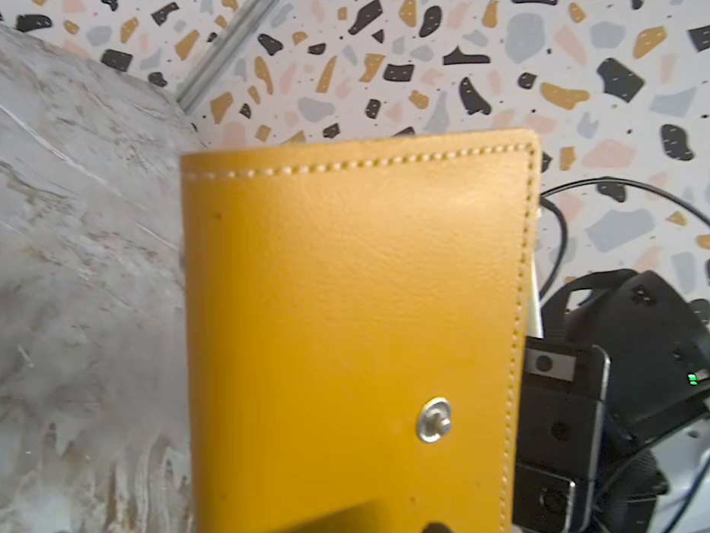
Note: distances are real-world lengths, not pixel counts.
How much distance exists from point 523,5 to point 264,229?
77.6 cm

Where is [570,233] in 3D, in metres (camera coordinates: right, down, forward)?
(0.272, -0.039, 0.755)

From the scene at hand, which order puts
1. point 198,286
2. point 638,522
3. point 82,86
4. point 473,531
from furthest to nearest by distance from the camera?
point 82,86, point 638,522, point 473,531, point 198,286

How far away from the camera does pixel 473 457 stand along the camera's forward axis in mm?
118

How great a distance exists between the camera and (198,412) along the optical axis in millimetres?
81

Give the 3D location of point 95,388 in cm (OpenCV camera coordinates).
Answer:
(-18.9, 8.3, 34.0)

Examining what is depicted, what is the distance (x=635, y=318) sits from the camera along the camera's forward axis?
0.274 m

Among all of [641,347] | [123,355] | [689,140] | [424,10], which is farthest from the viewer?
[424,10]

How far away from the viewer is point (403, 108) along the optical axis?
31.57 inches

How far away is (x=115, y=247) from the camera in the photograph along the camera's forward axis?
45.4 cm

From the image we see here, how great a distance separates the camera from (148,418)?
0.366 m

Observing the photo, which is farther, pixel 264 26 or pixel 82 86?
pixel 264 26

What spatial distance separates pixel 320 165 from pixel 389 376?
4.0cm

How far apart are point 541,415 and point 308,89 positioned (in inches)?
28.31

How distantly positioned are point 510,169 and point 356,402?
53mm

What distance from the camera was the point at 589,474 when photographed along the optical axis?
0.665 ft

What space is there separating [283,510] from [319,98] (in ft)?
2.627

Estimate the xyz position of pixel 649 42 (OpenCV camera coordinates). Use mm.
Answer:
(346, -257, 723)

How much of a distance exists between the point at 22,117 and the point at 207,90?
44.8cm

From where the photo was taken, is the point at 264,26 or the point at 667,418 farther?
the point at 264,26

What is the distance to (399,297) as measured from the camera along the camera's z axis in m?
0.099

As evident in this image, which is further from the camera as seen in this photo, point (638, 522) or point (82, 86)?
point (82, 86)

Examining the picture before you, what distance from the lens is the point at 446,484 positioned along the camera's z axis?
0.114 metres
